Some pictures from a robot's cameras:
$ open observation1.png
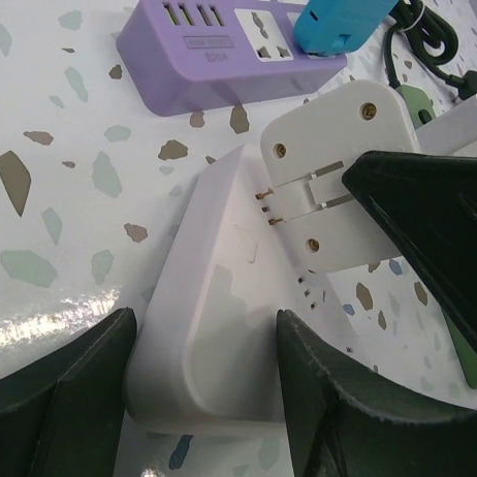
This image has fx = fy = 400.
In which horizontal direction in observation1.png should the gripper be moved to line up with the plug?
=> right
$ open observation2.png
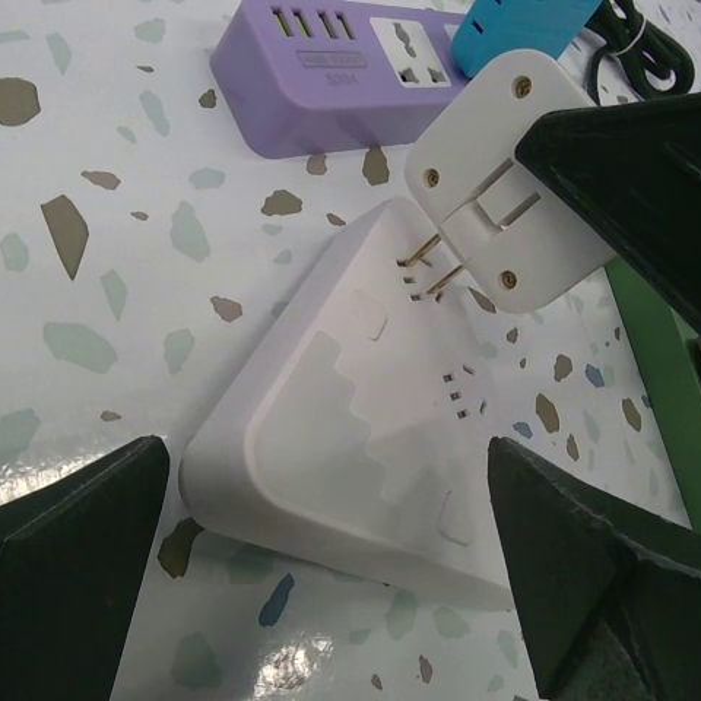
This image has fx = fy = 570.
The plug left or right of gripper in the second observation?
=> right
